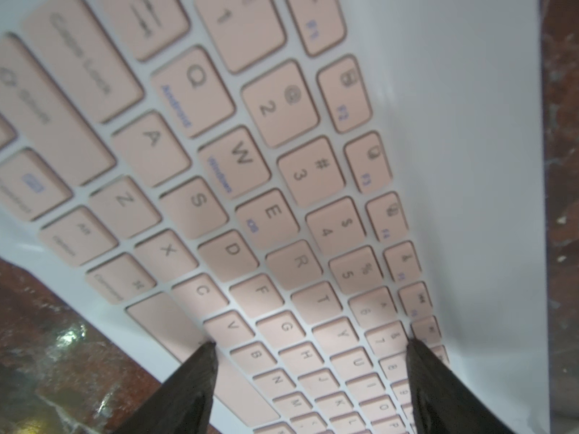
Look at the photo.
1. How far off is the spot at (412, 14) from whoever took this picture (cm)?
4.8 cm
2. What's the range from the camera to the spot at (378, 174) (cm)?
6.3 cm
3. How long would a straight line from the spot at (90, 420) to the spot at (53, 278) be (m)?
0.085 m
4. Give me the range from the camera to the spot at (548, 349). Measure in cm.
9.0 cm
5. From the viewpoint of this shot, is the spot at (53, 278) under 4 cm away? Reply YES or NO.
NO
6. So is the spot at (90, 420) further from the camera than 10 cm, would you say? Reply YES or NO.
YES
